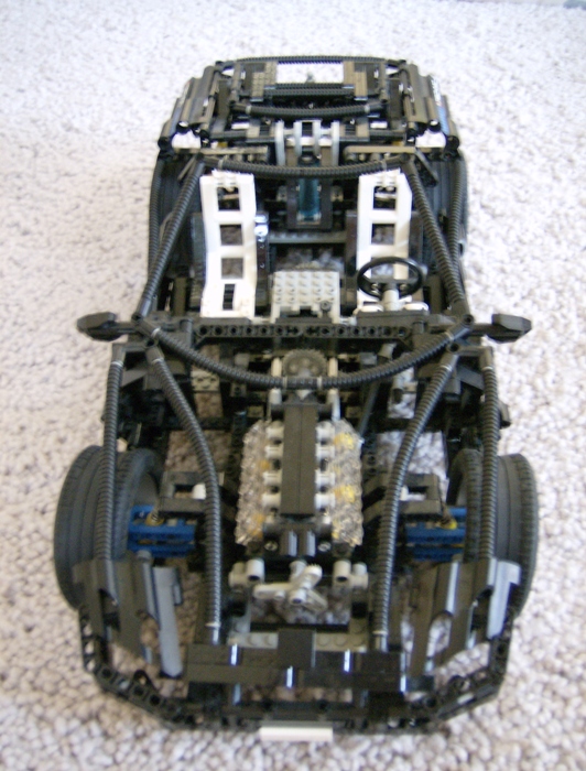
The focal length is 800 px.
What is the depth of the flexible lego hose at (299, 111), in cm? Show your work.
Edges: (234, 110), (379, 109)
Actual size ≈ 9.8 cm
Size in the image = √((379 − 234)² + (110 − 109)²) = 145 px
Depth = focal length × actual size ÷ size in the image = 800 × 9.8 ÷ 145 = 54.1 cm
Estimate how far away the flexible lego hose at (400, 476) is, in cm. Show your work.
Edges: (445, 352), (373, 649)
Actual size ≈ 14.1 cm
Size in the image = √((445 − 373)² + (649 − 352)²) = 306 px
Depth = focal length × actual size ÷ size in the image = 800 × 14.1 ÷ 306 = 36.9 cm
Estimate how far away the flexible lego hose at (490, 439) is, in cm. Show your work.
Edges: (490, 347), (489, 557)
Actual size ≈ 10.1 cm
Size in the image = √((490 − 489)² + (557 − 347)²) = 210 px
Depth = focal length × actual size ÷ size in the image = 800 × 10.1 ÷ 210 = 38.5 cm
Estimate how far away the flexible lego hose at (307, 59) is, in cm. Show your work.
Edges: (236, 60), (398, 61)
Actual size ≈ 12.2 cm
Size in the image = √((398 − 236)² + (61 − 60)²) = 162 px
Depth = focal length × actual size ÷ size in the image = 800 × 12.2 ÷ 162 = 60.2 cm
